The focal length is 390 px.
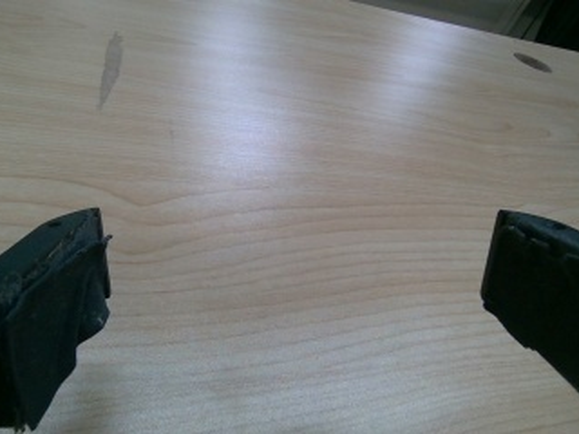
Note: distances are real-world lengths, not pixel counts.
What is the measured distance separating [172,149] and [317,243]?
0.082 meters

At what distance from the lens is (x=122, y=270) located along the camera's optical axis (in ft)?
0.431

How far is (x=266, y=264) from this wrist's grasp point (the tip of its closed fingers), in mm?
42

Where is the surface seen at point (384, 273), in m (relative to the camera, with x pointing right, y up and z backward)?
(0.039, -0.024, -0.169)

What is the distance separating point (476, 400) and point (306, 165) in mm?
126

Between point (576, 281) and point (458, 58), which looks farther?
point (458, 58)

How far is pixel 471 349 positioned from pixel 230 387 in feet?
0.311

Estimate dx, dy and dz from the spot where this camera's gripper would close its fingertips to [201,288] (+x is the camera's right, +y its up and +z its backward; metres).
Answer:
(-0.031, -0.018, -0.023)

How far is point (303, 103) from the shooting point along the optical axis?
0.835 feet

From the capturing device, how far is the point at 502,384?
148 mm

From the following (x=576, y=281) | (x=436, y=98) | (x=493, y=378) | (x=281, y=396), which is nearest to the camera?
(x=576, y=281)

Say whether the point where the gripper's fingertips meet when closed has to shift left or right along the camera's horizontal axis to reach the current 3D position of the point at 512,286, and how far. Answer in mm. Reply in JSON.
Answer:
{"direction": "right", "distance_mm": 48}

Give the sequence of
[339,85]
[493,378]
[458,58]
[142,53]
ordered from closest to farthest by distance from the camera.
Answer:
1. [493,378]
2. [142,53]
3. [339,85]
4. [458,58]

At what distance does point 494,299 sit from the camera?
0.093 metres

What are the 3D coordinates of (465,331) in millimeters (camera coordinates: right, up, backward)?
(69, -45, -161)

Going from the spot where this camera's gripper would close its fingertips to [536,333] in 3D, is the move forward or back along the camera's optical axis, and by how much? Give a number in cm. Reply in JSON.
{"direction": "back", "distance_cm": 3.1}

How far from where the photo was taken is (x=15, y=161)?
149mm

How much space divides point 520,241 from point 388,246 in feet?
0.322

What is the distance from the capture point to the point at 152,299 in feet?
0.419

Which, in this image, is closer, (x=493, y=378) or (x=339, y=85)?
(x=493, y=378)

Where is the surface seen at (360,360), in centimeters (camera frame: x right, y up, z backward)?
(2.4, -4.9, -13.7)

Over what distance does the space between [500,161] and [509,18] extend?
1.860m

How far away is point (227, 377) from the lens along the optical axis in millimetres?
118

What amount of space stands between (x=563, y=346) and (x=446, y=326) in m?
0.085

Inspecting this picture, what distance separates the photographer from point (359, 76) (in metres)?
0.313

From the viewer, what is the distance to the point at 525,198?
0.254 m
